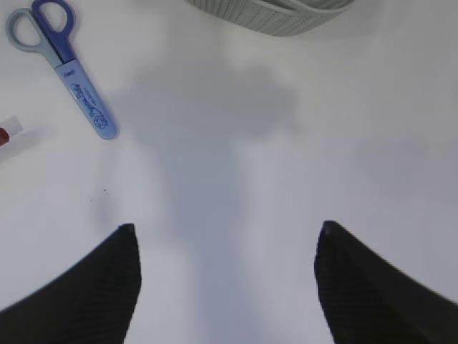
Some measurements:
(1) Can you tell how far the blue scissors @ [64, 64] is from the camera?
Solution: 284 millimeters.
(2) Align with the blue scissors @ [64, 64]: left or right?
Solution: Left.
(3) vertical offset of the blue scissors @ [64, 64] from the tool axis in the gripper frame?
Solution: 24 millimeters up.
